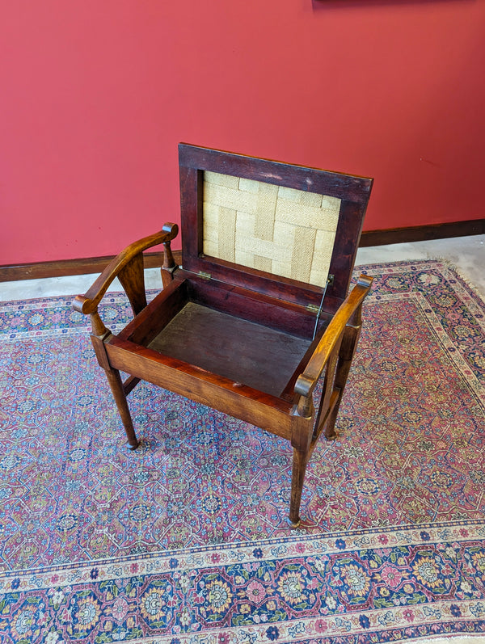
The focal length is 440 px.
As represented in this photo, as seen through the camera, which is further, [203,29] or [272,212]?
[203,29]

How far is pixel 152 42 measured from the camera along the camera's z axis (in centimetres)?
219

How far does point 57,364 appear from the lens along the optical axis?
236cm

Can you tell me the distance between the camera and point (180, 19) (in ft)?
7.04

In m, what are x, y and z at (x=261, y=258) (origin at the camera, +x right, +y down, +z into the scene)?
(0.07, -0.24, 1.70)

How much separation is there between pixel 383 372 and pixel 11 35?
244 cm

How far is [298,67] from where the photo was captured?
2.34 meters

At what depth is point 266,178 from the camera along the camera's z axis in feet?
4.96

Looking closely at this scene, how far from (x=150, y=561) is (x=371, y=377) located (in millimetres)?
1315

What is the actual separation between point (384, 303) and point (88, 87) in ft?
6.59

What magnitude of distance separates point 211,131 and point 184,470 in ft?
5.98

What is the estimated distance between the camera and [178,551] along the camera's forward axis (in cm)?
167

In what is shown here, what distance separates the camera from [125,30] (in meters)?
2.15

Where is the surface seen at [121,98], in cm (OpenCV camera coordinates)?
(-64, -118, 234)

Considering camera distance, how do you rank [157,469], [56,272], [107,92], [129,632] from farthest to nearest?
[56,272] → [107,92] → [157,469] → [129,632]

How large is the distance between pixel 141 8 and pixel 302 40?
801mm

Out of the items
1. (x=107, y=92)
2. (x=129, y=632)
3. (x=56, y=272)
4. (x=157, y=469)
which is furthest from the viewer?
(x=56, y=272)

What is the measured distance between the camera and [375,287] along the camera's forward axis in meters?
2.78

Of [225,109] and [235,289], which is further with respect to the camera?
[225,109]

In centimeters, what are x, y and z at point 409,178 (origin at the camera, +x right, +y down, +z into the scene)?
(108, -92, 287)

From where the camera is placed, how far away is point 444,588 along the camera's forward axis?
5.16ft

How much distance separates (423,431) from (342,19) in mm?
2047

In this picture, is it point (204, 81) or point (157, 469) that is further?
point (204, 81)
